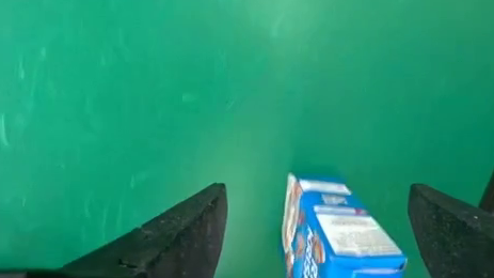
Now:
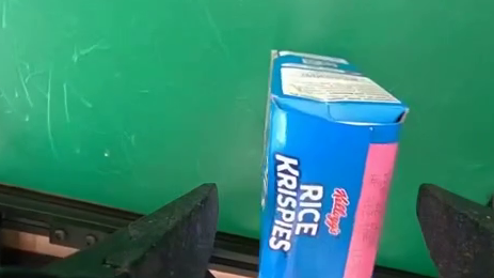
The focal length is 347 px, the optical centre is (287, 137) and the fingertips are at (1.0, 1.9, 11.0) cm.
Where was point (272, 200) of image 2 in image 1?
out of view
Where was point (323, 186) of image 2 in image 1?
out of view
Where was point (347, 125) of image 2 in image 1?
[378, 274]
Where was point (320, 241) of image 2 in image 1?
out of view
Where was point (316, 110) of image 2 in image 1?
[356, 265]
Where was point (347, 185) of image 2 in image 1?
out of view
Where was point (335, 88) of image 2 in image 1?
[359, 239]
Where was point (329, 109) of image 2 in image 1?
[363, 263]
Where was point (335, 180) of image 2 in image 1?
out of view
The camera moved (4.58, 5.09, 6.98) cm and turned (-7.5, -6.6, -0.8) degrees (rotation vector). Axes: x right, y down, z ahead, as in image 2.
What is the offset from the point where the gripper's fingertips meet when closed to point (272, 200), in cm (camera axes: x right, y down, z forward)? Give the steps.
Match in image 1: out of view, so can't triangulate
Estimated depth ≈ 10.3 cm
Right of the camera = (x − centre x) × depth ÷ focal length = (272 − 287) × 10.3 ÷ 347 = -0.4 cm
Down from the camera = (y − centre y) × depth ÷ focal length = (200 − 137) × 10.3 ÷ 347 = 1.9 cm
Offset = (right, down, depth) − fingertips = (-0.4, 1.9, 10.3) − (1.0, 1.9, 11.0) = (-1.4, 0.0, -0.7) cm
If I closed now, would that point be between the fingertips? yes
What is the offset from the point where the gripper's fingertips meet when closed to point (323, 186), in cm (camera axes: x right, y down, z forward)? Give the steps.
Match in image 1: out of view, so can't triangulate
Estimated depth ≈ 10.1 cm
Right of the camera = (x − centre x) × depth ÷ focal length = (323 − 287) × 10.1 ÷ 347 = 1.0 cm
Down from the camera = (y − centre y) × depth ÷ focal length = (186 − 137) × 10.1 ÷ 347 = 1.4 cm
Offset = (right, down, depth) − fingertips = (1.0, 1.4, 10.1) − (1.0, 1.9, 11.0) = (0.0, -0.5, -0.9) cm
If I closed now, would that point be between the fingertips? yes
